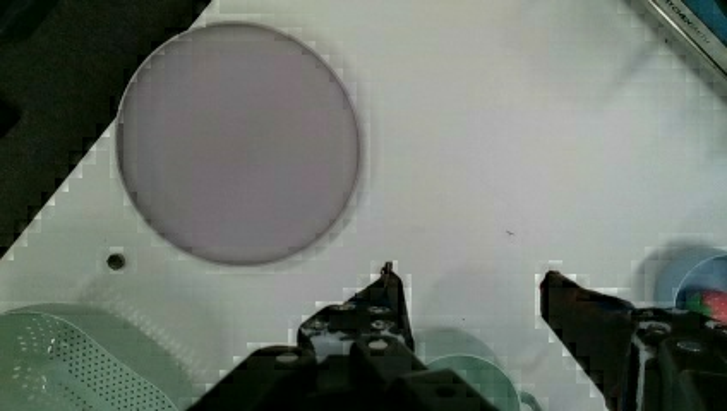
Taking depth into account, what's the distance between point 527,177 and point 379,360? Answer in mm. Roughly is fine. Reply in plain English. ~484 millimeters
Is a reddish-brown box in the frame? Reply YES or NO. NO.
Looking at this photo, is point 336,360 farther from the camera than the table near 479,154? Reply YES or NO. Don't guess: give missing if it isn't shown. NO.
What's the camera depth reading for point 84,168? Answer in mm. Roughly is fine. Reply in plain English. Roughly 514 millimeters from the viewpoint.
